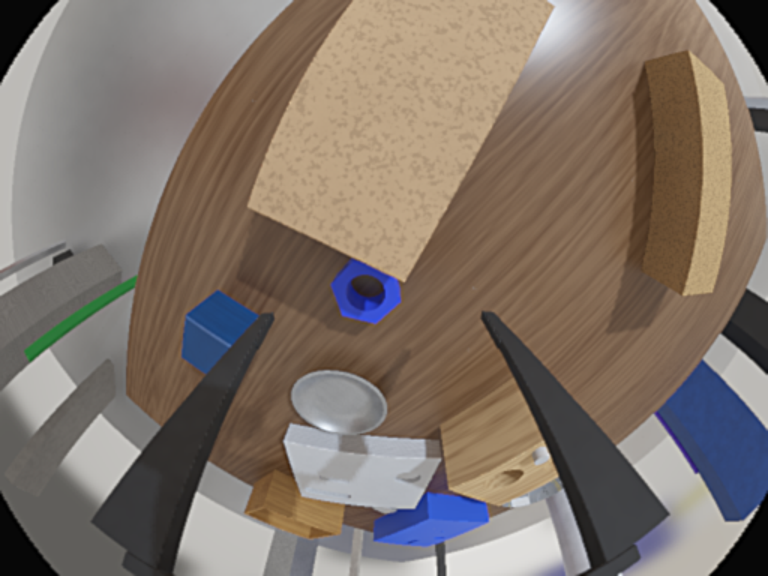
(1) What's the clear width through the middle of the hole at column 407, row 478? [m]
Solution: Around 0.030m.
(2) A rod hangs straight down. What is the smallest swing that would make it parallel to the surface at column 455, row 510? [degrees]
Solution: Around 0°.
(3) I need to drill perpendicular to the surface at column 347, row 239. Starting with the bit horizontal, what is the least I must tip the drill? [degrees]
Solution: Around 90°.
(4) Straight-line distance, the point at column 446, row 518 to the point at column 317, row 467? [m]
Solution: Around 0.209m.
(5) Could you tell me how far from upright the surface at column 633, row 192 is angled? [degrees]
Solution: Around 90°.
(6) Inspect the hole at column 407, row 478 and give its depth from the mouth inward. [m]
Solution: Around 0.007m.
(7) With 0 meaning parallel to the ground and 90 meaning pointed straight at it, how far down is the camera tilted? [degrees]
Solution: Around 67°.
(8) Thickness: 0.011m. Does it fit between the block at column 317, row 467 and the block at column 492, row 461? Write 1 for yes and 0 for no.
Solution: 1
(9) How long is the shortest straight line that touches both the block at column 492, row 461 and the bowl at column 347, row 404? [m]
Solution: Around 0.062m.
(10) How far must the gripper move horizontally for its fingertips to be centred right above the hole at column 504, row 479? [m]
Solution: Around 0.181m.
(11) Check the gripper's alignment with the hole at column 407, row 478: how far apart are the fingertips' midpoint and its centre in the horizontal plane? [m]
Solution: Around 0.229m.
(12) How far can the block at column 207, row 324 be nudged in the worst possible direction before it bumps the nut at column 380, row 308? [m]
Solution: Around 0.071m.
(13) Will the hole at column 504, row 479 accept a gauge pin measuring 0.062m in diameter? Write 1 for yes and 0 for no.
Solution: 0
